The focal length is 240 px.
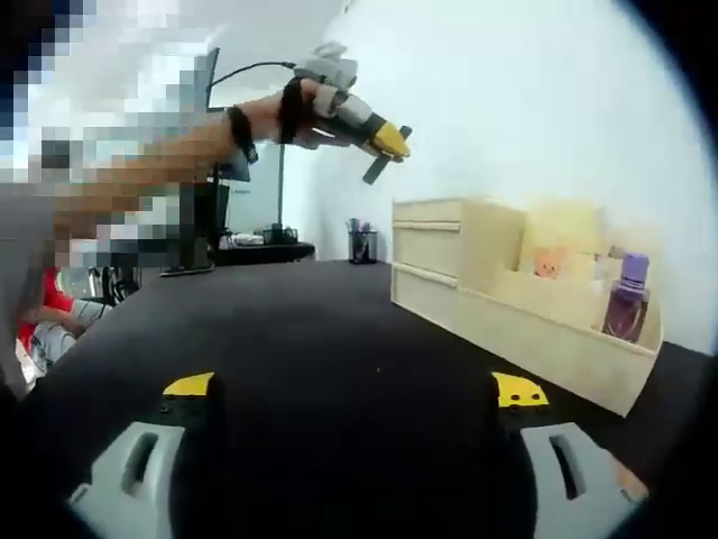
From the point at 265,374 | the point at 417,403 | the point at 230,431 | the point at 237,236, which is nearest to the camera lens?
the point at 230,431

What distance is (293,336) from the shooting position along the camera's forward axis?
0.240 m

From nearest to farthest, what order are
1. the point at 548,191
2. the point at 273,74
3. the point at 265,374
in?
the point at 265,374 < the point at 548,191 < the point at 273,74

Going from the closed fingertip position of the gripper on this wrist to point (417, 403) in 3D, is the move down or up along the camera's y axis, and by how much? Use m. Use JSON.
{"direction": "down", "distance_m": 0.035}

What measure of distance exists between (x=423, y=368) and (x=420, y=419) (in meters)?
0.061

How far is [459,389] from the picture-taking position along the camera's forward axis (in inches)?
5.82

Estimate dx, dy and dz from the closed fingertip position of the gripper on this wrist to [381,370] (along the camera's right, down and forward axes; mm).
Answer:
(10, 27, 53)

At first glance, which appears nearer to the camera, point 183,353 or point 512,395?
point 512,395

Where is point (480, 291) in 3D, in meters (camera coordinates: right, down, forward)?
(0.141, 0.026, 0.243)

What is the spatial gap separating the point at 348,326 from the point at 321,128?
243mm

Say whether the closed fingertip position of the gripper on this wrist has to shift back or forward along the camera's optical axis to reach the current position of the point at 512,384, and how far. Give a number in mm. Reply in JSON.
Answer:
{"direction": "back", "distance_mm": 47}

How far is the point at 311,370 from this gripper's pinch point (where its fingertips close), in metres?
0.075

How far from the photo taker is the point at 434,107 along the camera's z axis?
46.7cm

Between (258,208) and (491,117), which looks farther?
(258,208)

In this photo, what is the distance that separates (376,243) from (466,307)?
0.522 m

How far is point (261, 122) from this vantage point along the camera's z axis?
210 mm

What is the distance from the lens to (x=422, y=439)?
105mm

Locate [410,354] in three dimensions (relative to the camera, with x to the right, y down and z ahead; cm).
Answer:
(4.9, 7.8, 20.5)

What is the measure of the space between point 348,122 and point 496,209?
19.7cm

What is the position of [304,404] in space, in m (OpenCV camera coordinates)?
(-0.034, 0.090, 0.136)

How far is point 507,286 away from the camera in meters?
0.230

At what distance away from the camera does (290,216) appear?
211.2 cm

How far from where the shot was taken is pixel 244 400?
13.3 cm

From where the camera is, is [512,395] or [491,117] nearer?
[512,395]

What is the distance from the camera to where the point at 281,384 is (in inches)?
6.18

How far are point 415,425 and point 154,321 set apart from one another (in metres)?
0.330

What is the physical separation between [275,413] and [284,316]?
17.7 centimetres
